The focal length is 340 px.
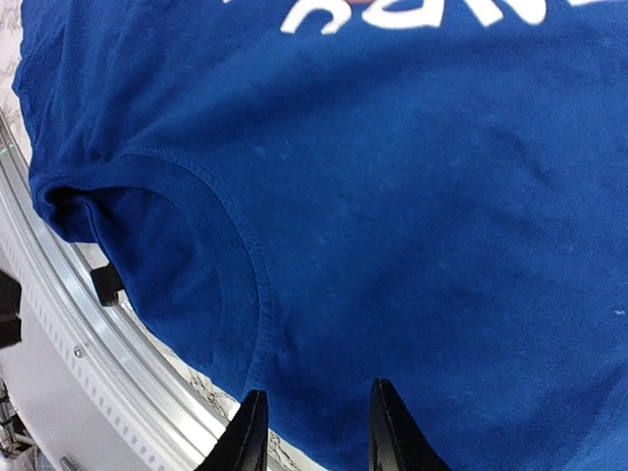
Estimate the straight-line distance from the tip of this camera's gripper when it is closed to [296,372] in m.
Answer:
0.036

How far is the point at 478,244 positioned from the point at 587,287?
44mm

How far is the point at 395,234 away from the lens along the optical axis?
0.111 m

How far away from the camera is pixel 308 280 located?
0.411 feet

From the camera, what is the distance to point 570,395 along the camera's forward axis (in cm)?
9.0

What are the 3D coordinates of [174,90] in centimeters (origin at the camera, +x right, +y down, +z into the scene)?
(-6.0, -6.5, 13.6)

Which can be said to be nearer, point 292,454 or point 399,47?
point 399,47

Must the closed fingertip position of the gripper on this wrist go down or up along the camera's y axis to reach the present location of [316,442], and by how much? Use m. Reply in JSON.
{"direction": "down", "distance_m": 0.035}

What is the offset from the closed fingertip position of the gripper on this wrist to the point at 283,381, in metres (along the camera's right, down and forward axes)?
(-0.010, 0.008, 0.035)

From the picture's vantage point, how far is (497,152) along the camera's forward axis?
3.68 inches

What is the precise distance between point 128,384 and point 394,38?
0.251 meters

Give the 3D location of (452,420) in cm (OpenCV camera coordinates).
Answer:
(5.6, 7.1, 10.8)

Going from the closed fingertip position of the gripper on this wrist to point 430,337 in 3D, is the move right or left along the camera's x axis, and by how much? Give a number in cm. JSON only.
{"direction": "right", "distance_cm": 4.3}

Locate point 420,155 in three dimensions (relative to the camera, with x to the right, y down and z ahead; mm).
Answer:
(37, -25, 103)

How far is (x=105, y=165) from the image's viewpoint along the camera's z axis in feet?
0.501

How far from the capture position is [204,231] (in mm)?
134

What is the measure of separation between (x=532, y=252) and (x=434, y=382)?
0.190 ft

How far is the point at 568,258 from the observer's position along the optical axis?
0.287 feet

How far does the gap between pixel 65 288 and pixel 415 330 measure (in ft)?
0.816

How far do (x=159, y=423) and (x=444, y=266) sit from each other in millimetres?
207

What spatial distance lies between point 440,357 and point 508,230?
5.1 cm

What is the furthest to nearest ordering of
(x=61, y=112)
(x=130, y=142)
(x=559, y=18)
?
(x=61, y=112) → (x=130, y=142) → (x=559, y=18)

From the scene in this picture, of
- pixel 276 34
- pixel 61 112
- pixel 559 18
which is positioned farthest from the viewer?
pixel 61 112

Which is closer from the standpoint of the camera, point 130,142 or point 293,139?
point 293,139

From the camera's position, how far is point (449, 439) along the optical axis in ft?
0.354

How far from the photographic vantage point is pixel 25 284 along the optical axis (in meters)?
0.258

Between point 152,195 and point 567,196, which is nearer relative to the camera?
point 567,196
